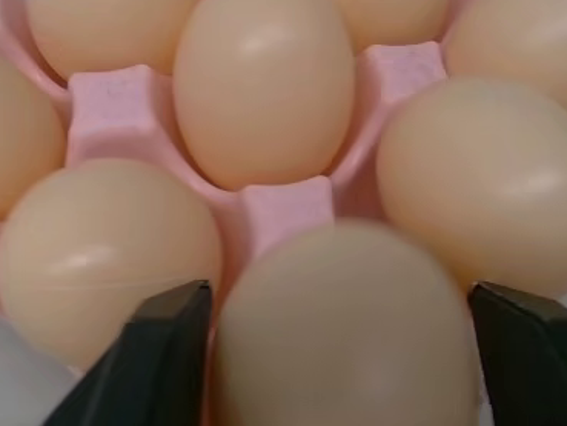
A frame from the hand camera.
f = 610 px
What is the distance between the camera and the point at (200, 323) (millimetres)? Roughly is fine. Roughly 93 millimetres.
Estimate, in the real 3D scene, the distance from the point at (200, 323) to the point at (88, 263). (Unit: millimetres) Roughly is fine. Roughly 20 millimetres.
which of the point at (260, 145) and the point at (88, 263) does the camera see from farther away The point at (260, 145).
